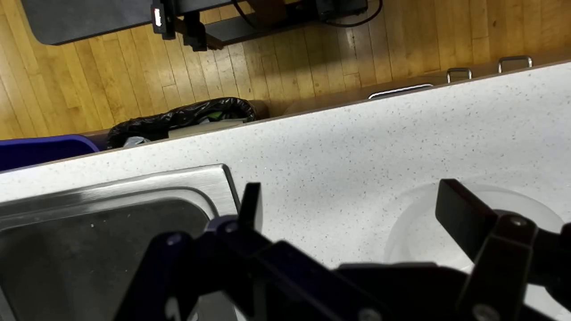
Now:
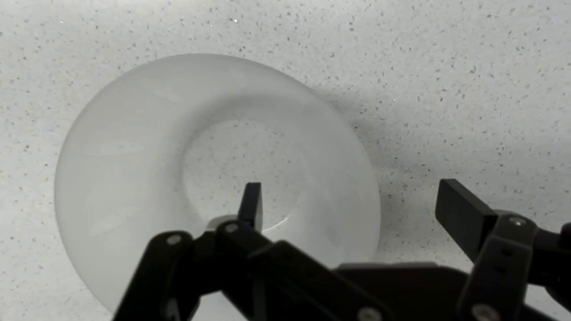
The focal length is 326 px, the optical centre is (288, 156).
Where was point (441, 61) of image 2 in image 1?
out of view
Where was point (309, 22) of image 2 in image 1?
[486, 139]
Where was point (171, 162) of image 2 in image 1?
[398, 233]
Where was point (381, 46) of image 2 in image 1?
[534, 145]
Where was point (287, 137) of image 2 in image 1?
hidden
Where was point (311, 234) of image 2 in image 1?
hidden
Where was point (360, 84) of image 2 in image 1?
[522, 169]
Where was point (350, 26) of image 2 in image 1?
[513, 137]
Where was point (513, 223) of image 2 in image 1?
on the gripper
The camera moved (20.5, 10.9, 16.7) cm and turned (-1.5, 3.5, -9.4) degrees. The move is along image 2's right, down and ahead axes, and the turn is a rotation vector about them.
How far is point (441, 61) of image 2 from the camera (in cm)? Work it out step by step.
Same point in image 1: out of view, so can't triangulate
Depth by eye ≈ 25.3 cm
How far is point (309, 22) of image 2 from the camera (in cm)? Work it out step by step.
Same point in image 1: (486, 139)
Lens distortion: small
Corrected for the turn = (486, 139) rotated by (1.5, -3.5, 9.4) degrees = (461, 161)
Disparity in x = 461 − 309 = 152 px
Pixels from centre = 461 − 288 = 173 px
Depth = (focal length × move right − pixels from centre × move ahead) / disparity = (326 × 20.5 − 173 × 16.7) / 152 = (6683 − 2889.1) / 152 = 3793.9 / 152 = 25.0 cm
